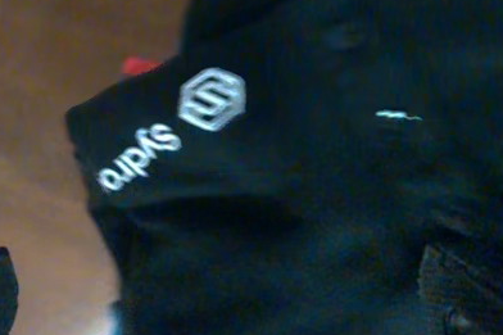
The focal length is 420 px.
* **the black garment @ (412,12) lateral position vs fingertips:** Right: 0.103 m
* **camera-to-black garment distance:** 0.221 m
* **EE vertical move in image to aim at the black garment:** Up
